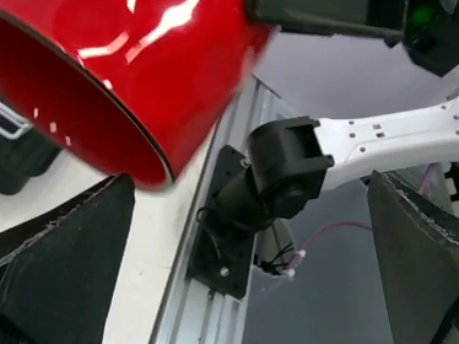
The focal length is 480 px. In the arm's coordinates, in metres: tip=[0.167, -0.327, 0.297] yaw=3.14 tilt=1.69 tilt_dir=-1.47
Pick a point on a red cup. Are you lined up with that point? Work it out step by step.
Red cup: pixel (108, 25)
Where the gripper would land, going straight down: below the picture
Gap right in the picture ≈ -0.062 m
Gap up in the picture ≈ 0.016 m
Picture right, in the arm's axes = (cos(yaw), sin(yaw)) = (cos(3.14), sin(3.14)) = (-1.000, 0.002)
Picture up, in the arm's axes = (-sin(yaw), cos(yaw)) = (-0.002, -1.000)
Move = gap right · picture right + gap up · picture up = -0.062 · (-1.000, 0.002) + 0.016 · (-0.002, -1.000) = (0.062, -0.016) m
Target = tip + move = (0.167, -0.327) + (0.062, -0.016) = (0.229, -0.343) m
Length of the move = √(0.062² + (-0.016)²) = 0.064 m
Lined up (within 0.02 m)? 0.064 ≥ 0.02, so no
